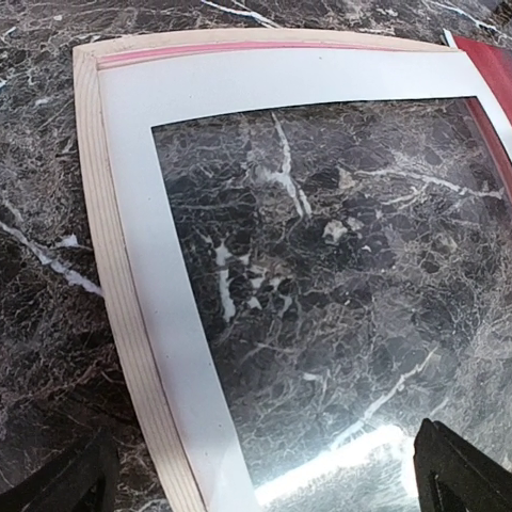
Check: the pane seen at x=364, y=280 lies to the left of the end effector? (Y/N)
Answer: N
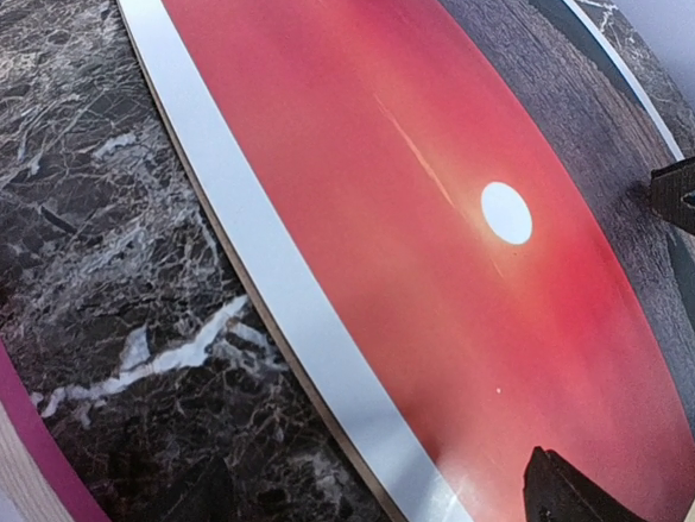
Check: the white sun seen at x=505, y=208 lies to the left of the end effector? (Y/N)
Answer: N
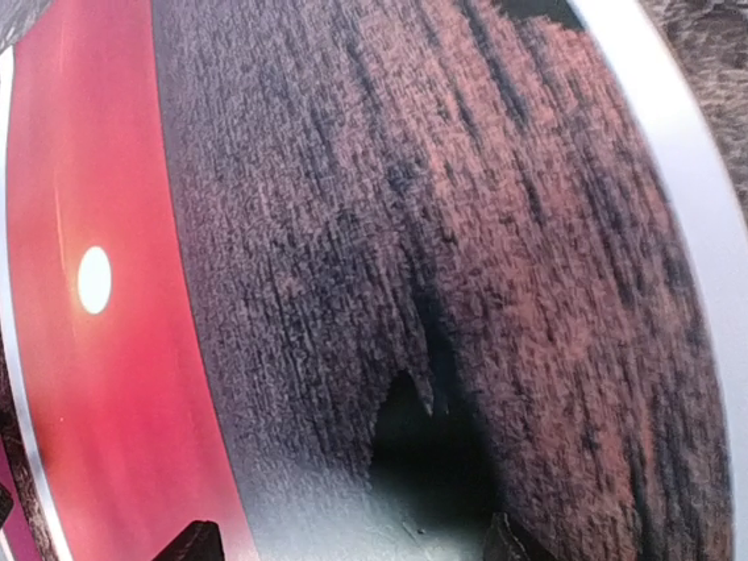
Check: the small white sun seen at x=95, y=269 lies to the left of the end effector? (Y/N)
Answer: Y
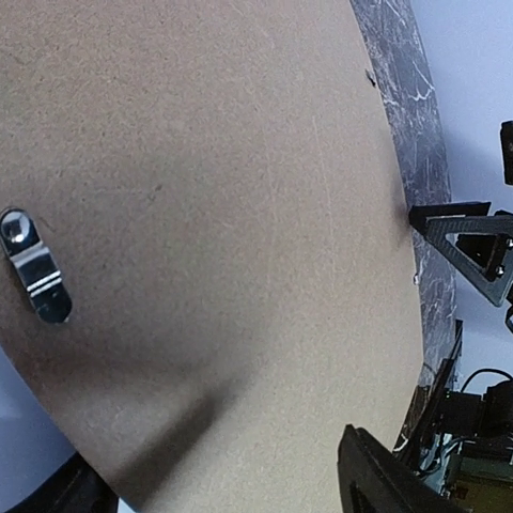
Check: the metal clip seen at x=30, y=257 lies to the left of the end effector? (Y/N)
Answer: Y
